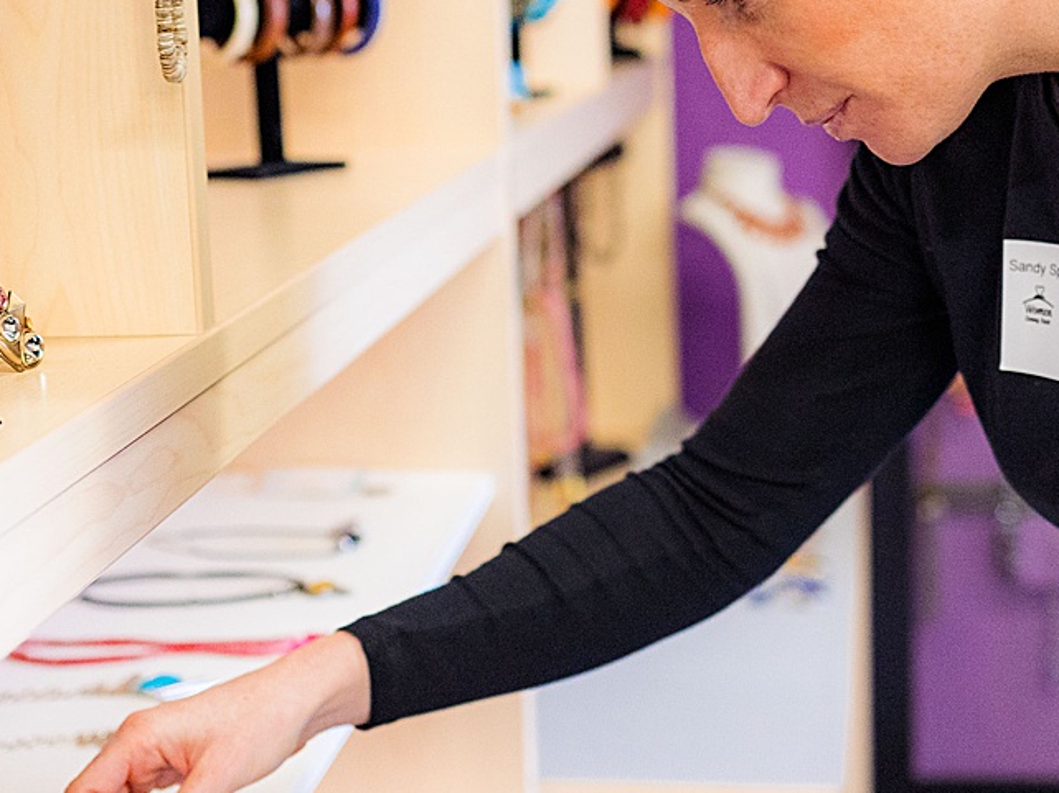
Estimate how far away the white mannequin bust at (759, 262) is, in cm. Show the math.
Edges: (713, 147), (785, 312)
Real size ~ 25.7 cm
Apparent size = sqrt((785 - 713)**2 + (312 - 147)**2) = 180 px
Focal length ~ 2180 px
Distance = focal length * real size / apparent size = 2180 * 25.7 / 180 = 311.3 cm
